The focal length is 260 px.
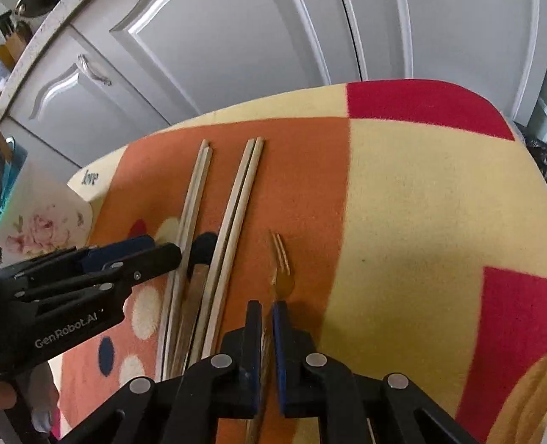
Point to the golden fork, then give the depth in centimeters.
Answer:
(280, 264), 14.4 centimeters

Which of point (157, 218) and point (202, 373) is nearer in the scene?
point (202, 373)

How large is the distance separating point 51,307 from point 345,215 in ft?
0.529

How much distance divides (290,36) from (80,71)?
44.8cm

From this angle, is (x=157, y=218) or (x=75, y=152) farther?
(x=75, y=152)

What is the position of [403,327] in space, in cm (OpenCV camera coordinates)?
(6.6, 5.1, 11.1)

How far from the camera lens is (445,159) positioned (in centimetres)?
13.8

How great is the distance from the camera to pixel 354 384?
6.0 centimetres

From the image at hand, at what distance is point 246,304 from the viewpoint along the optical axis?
0.146m

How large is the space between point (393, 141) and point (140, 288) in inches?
8.48

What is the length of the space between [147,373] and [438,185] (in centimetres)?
23.1

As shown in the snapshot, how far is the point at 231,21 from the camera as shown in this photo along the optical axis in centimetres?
33.6

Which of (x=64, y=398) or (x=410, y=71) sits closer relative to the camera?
(x=64, y=398)

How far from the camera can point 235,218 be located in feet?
0.558

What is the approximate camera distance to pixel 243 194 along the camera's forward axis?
17.6 centimetres

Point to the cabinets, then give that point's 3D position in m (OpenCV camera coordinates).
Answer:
(241, 28), at (-0.049, -0.330, 0.349)

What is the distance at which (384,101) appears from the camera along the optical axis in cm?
17.2

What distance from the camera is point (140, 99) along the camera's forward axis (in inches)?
19.36

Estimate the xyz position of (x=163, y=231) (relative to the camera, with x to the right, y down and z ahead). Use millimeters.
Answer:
(-88, 7, 197)

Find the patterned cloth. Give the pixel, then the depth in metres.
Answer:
(406,205), 0.137 metres
